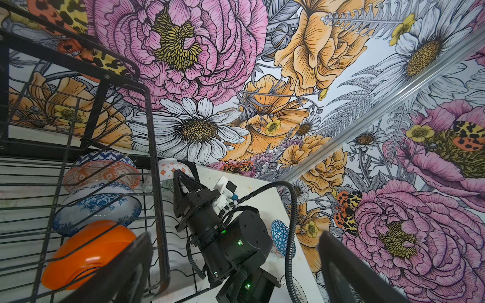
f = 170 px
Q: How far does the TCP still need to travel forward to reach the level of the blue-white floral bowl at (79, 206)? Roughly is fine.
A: about 0.13 metres
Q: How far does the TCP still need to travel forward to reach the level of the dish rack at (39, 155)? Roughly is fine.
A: about 0.20 metres
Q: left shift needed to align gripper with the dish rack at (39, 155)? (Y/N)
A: Y
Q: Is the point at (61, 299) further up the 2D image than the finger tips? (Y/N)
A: N
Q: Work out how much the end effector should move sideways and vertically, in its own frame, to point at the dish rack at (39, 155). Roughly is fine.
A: left: 0.36 metres, down: 0.06 metres
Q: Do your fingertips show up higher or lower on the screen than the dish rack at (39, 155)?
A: lower
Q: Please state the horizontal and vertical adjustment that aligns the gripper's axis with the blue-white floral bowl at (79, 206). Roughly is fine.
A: left: 0.24 metres, down: 0.11 metres
